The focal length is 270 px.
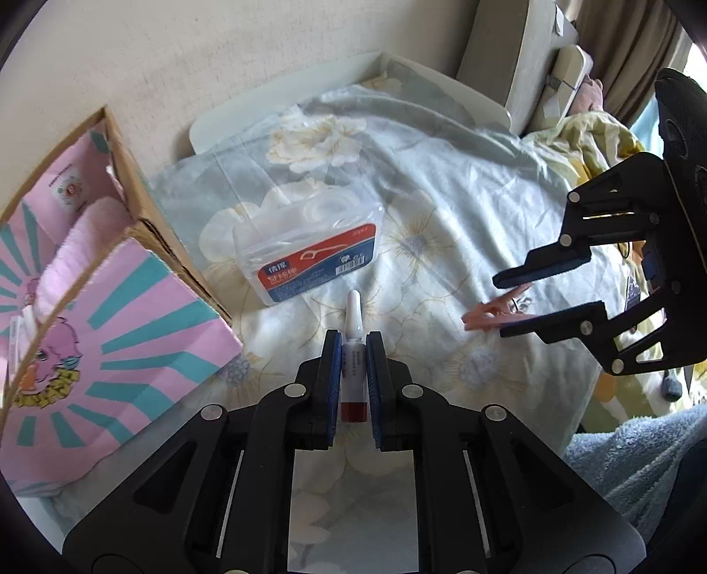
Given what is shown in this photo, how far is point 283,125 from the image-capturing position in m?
0.264

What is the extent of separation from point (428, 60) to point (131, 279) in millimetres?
494

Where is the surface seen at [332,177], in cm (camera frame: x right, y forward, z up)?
(-1.8, 22.7, 8.3)

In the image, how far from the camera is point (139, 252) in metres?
0.066

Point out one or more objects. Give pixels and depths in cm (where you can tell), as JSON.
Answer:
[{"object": "floss box", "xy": [309, 261]}, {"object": "small tube", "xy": [354, 371], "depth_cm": 11.3}]

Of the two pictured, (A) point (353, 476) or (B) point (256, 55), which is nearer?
(A) point (353, 476)

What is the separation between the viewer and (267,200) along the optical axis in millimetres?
215

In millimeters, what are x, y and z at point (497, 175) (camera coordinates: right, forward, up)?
(147, 238, 99)

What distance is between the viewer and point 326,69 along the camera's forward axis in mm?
279

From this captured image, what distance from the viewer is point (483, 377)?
15.2 cm

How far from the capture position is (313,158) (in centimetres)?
23.9

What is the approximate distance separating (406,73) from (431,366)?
33.8 cm

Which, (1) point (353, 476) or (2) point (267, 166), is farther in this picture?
(2) point (267, 166)

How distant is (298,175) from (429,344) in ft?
0.578

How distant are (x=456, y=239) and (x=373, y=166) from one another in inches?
4.04

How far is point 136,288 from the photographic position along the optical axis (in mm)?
72

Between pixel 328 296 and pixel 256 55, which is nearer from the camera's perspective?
pixel 328 296

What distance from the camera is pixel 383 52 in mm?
280
